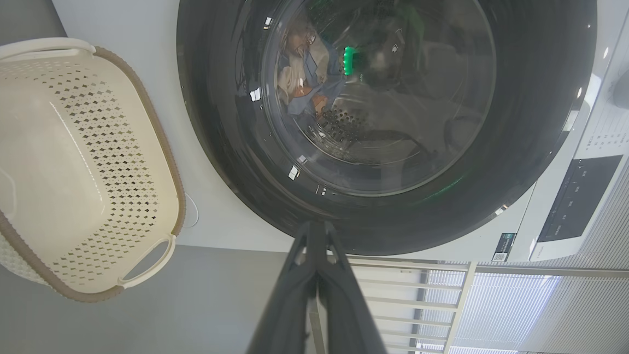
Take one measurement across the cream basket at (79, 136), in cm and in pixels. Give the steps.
Physical size ≈ 28.6 cm
Edge pixels: (79, 40), (79, 300)
Size in the image = 300 - 40 = 260 px
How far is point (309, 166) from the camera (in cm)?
39.8
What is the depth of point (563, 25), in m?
0.230
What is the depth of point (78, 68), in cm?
31.2
